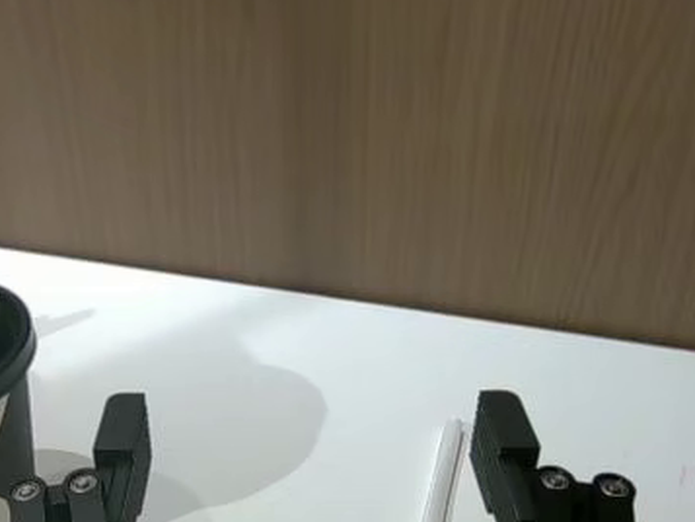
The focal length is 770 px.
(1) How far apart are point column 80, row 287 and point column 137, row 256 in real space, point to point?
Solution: 4.1 cm
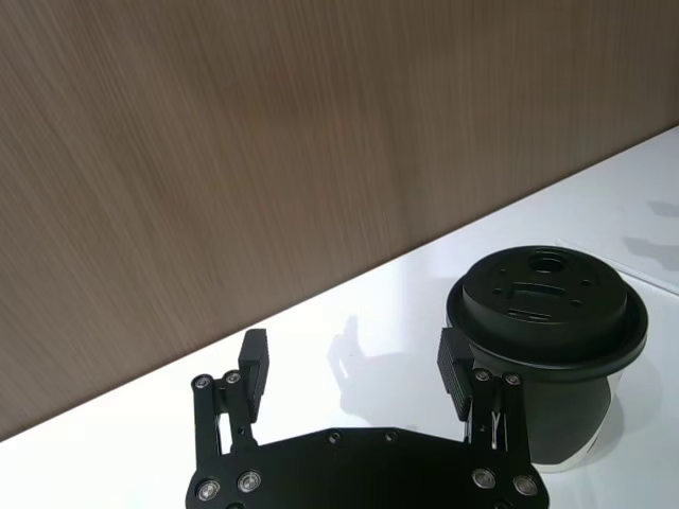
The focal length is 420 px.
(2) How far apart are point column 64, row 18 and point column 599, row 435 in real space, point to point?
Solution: 39.7 cm
